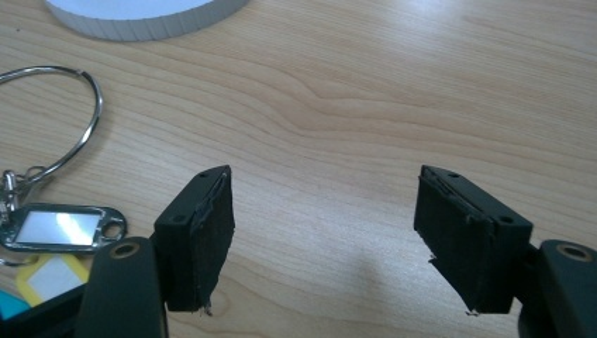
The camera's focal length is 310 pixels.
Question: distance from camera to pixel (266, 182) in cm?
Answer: ~15.0cm.

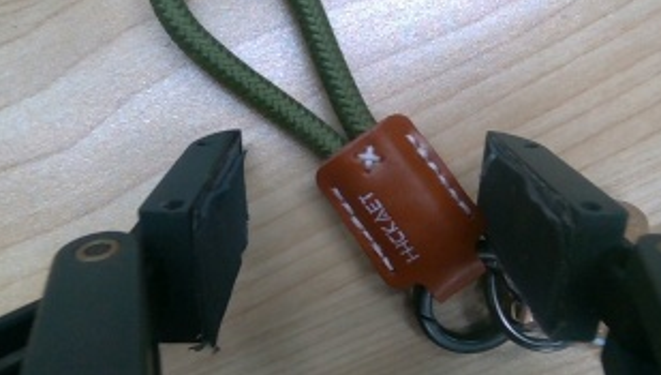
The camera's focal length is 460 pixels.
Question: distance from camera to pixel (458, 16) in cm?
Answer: ~11.2cm.

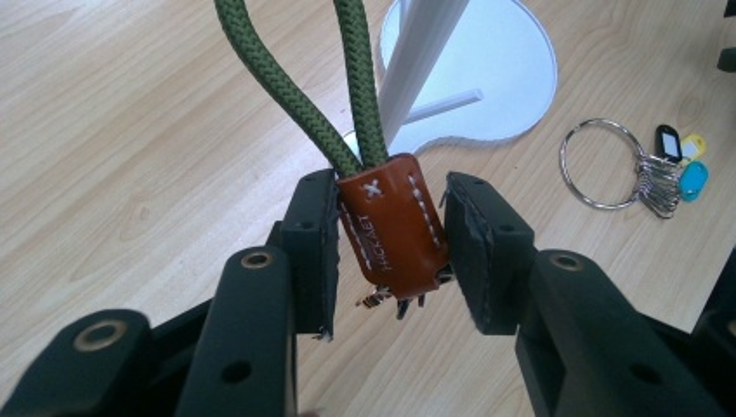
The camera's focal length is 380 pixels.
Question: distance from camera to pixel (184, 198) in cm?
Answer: ~27.9cm.

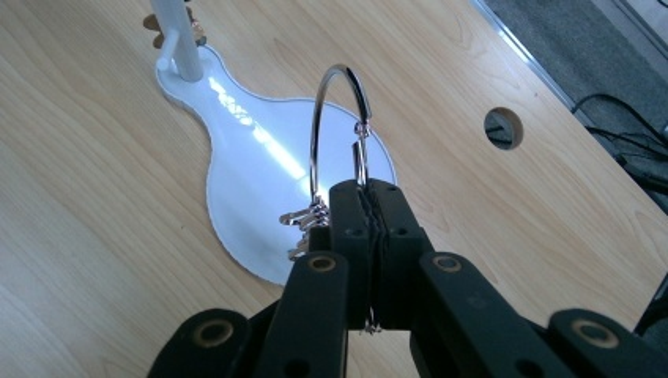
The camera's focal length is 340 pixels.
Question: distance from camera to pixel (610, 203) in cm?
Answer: ~38.1cm.

